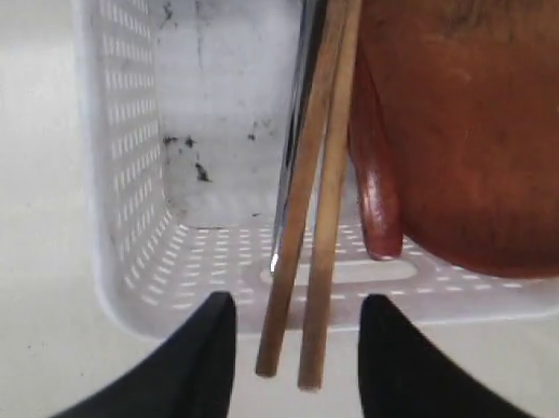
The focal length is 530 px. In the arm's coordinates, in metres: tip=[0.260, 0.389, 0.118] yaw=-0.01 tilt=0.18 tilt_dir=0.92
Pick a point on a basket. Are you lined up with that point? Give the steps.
Basket: at (186, 54)
Going straight down, the gripper lands at: (251, 217)
Offset right in the image ≈ -0.028 m
Offset up in the image ≈ 0.071 m
Image right, in the arm's axes = (cos(yaw), sin(yaw)) = (cos(-0.01), sin(-0.01)) = (1.000, -0.010)
Image up, in the arm's axes = (-sin(yaw), cos(yaw)) = (0.010, 1.000)
Move = offset right × image right + offset up × image up = -0.028 × (1.000, -0.010) + 0.071 × (0.010, 1.000) = (-0.027, 0.071) m
New position = tip + move = (0.260, 0.389) + (-0.027, 0.071) = (0.233, 0.460) m
Distance to move = √((-0.027)² + 0.071²) = 0.076 m
Lined up (within 0.02 m)? 0.076 ≥ 0.02, so no
